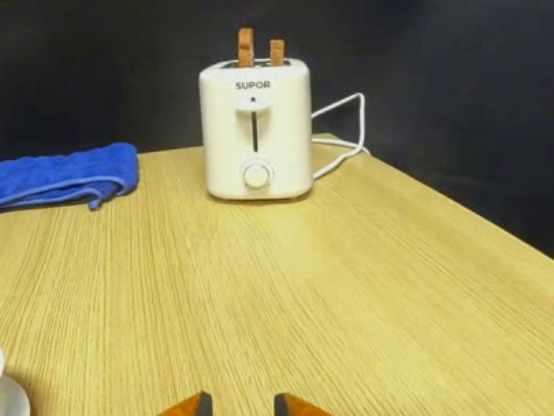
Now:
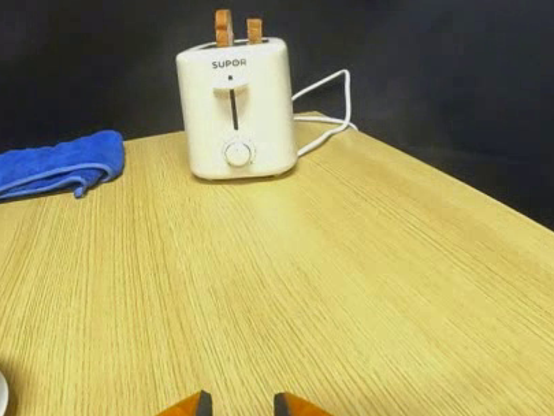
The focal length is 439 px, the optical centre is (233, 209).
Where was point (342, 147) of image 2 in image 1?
[356, 171]
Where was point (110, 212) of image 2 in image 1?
[125, 227]
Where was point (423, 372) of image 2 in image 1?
[436, 398]
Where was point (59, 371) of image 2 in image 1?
[80, 387]
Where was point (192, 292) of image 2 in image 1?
[211, 312]
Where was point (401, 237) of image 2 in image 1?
[415, 264]
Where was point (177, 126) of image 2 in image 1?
[193, 143]
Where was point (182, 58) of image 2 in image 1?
[205, 76]
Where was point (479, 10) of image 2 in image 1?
[496, 39]
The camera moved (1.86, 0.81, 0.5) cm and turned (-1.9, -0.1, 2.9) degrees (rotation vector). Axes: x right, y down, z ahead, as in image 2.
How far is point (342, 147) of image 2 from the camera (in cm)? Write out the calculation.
Same point in image 1: (356, 171)
Lens distortion: too large to triangulate
Depth ~ 61.3 cm
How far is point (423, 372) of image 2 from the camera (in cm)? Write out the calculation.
Same point in image 1: (436, 398)
Lens distortion: too large to triangulate
Depth ~ 20.8 cm
